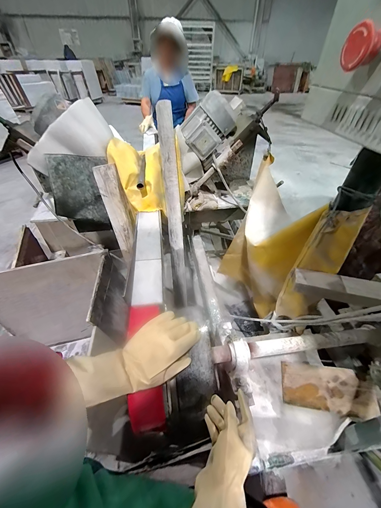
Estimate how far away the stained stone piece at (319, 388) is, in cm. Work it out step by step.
Edge pixels: (281, 379), (355, 394)
Physical size ≈ 23.7 cm
Apparent size = √((355 − 281)² + (394 − 379)²) = 76 px
Focal length ≈ 220 px
Depth = focal length × physical size / apparent size = 220 × 23.7 / 76 = 68.6 cm
